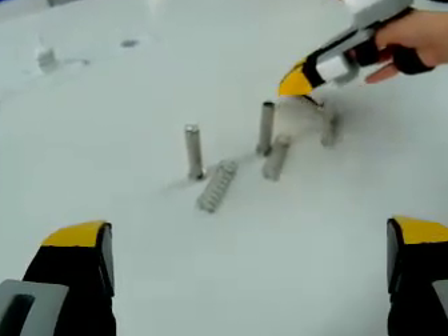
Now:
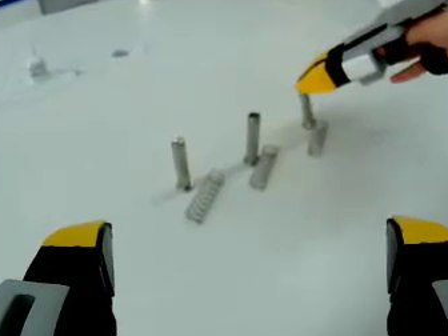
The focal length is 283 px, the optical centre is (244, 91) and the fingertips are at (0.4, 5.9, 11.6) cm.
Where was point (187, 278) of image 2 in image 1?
[198, 269]
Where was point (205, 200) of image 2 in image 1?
[217, 190]
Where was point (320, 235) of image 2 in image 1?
[332, 227]
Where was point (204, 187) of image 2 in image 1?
[216, 176]
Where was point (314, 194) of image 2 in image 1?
[326, 185]
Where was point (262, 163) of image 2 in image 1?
[274, 153]
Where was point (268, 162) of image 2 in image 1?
[281, 151]
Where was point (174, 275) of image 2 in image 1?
[184, 266]
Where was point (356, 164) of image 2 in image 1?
[368, 157]
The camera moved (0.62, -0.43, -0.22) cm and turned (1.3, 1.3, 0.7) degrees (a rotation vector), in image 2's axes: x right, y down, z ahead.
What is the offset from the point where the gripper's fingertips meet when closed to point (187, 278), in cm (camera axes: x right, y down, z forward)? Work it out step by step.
Match in image 1: (198, 269)
Lens distortion: too large to triangulate
Depth by eye ~ 17.4 cm
Right of the camera ~ -4.3 cm
Down from the camera ~ 13.9 cm
From the fingertips = (right, down, depth) - fingertips = (-4.3, 13.9, 17.4) - (0.4, 5.9, 11.6) = (-4.7, 8.0, 5.8) cm
Would the fingertips close on that exact spot? no
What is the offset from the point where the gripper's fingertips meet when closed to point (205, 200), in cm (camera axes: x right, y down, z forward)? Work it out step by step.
Match in image 1: (217, 190)
Lens distortion: small
Corrected for the turn = (217, 190) rotated by (-1.3, -1.3, -0.7) degrees = (212, 198)
Disparity in x = 212 - 205 = 7 px, too small to triangulate
Depth by eye ~ 23.7 cm
Right of the camera ~ -3.5 cm
Down from the camera ~ 9.8 cm
From the fingertips = (right, down, depth) - fingertips = (-3.5, 9.8, 23.7) - (0.4, 5.9, 11.6) = (-3.9, 3.9, 12.1) cm
Would the fingertips close on that exact spot? no
